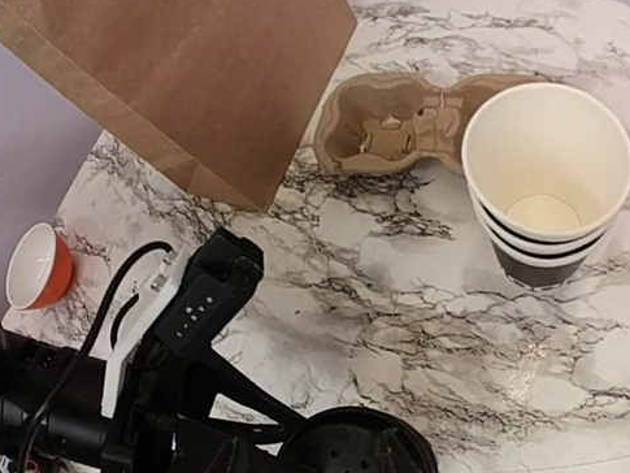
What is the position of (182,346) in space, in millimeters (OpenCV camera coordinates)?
(-53, 44, 170)

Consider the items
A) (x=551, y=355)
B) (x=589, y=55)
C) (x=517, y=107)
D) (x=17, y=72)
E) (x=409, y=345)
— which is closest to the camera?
(x=517, y=107)

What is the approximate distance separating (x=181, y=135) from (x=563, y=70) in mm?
351

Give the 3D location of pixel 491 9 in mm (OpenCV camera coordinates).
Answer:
(195, -248, 424)

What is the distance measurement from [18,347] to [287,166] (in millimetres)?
314

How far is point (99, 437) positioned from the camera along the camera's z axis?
0.567 ft

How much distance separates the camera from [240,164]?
1.287ft

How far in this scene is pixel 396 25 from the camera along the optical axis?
1.531 feet

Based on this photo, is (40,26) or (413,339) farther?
(413,339)

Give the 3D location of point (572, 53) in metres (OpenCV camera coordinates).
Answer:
(0.253, -0.177, 0.365)

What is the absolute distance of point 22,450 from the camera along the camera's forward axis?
158 mm

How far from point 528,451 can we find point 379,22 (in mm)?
457

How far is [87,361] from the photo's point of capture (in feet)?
0.629

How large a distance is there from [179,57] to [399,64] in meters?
0.236

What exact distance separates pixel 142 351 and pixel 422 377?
206mm

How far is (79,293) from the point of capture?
0.509 meters

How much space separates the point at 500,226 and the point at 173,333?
159mm

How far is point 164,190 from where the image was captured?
512 millimetres

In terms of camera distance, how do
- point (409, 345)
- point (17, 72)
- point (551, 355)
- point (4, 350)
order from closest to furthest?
1. point (4, 350)
2. point (551, 355)
3. point (409, 345)
4. point (17, 72)

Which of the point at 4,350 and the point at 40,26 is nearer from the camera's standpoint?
the point at 4,350

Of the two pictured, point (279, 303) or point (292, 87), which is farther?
point (292, 87)

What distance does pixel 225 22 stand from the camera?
0.334 meters

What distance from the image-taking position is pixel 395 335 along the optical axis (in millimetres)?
339
